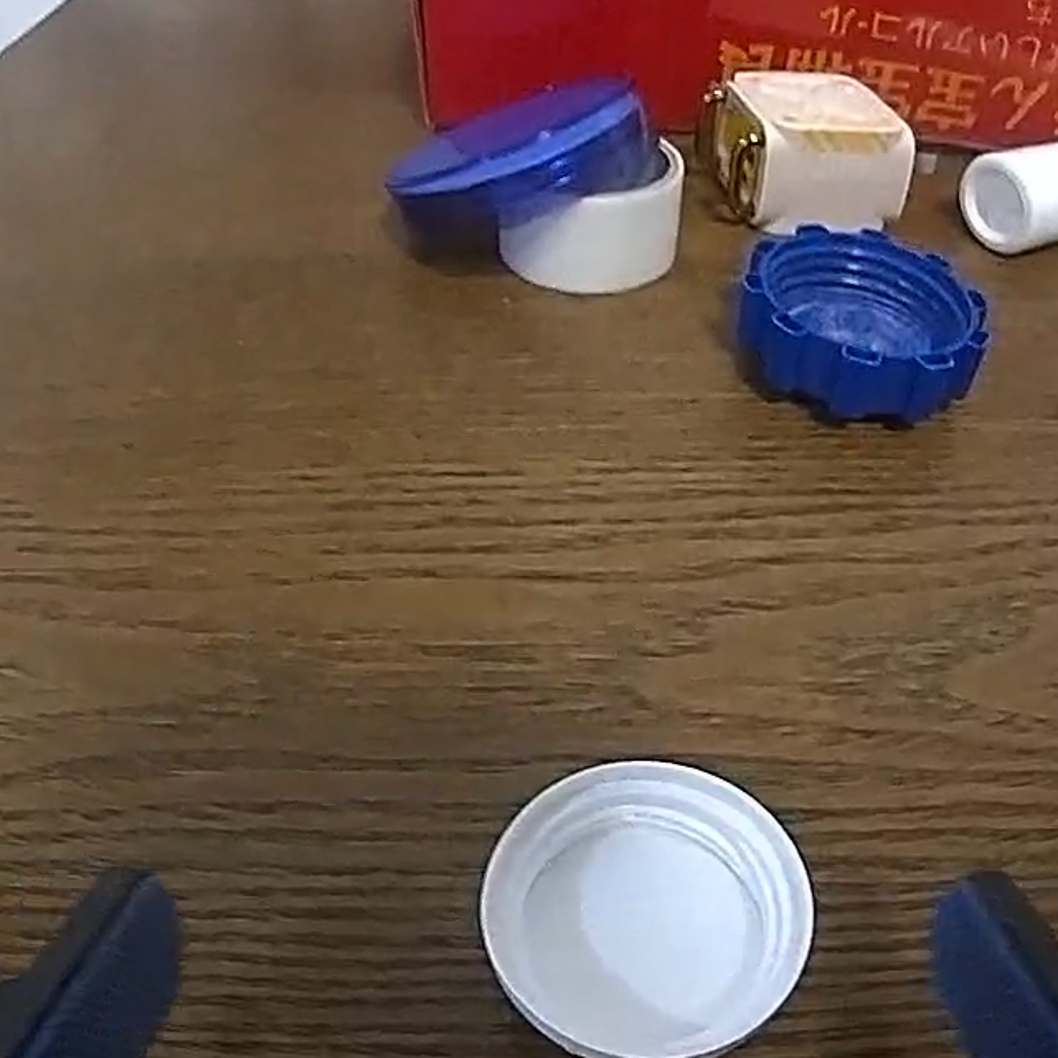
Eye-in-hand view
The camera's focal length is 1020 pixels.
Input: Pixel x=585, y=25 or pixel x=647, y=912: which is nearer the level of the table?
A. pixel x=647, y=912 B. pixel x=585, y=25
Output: A
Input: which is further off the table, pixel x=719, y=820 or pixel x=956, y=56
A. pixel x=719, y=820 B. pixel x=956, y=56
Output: B
